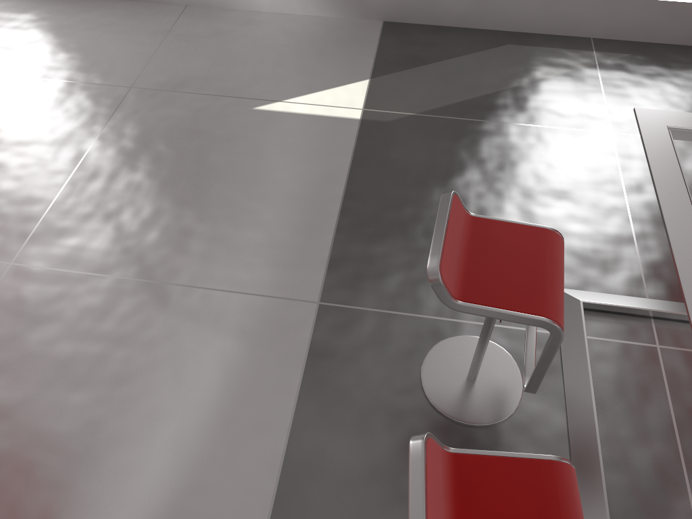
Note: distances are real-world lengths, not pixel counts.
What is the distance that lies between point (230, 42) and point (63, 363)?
261 centimetres

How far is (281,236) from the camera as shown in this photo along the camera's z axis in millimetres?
2999

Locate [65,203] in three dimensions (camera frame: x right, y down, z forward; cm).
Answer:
(-147, -30, 315)

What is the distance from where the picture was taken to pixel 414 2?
14.0 ft

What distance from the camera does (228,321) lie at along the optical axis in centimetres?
266

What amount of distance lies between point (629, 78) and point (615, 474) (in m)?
2.76

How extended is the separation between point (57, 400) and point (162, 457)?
523 mm

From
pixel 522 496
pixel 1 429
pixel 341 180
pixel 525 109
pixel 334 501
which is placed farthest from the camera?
pixel 525 109

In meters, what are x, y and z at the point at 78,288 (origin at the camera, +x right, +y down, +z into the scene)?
(-1.24, 0.13, 2.78)

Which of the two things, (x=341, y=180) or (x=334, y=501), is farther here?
(x=341, y=180)

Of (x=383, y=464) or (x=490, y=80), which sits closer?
(x=383, y=464)

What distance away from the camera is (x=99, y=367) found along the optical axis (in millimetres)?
2507

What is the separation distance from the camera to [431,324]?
2.66 metres

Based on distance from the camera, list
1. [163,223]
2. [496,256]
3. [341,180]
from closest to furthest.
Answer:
[496,256] < [163,223] < [341,180]

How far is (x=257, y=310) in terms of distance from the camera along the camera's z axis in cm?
270

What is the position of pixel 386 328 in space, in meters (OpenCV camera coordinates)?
(0.18, 0.30, 2.64)

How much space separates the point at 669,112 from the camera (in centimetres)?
201

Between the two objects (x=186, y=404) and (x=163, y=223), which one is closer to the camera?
(x=186, y=404)

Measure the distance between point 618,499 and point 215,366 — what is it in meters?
1.62

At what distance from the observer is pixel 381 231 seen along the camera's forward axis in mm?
3024

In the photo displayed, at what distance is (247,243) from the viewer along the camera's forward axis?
117 inches

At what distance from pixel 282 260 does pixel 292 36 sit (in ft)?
6.90

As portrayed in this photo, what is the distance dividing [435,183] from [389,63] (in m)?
1.22
